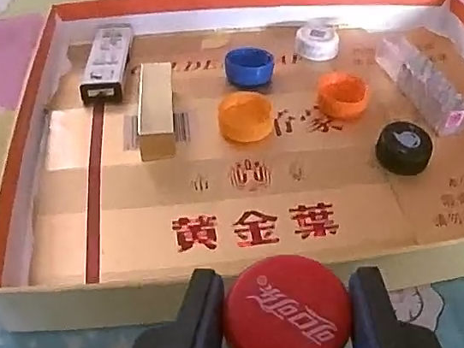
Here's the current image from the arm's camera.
width of the black cap @ <405, 146> = 1.1 inches
3D distance between the black cap @ <405, 146> and the red cap @ <286, 312> = 6.9 inches
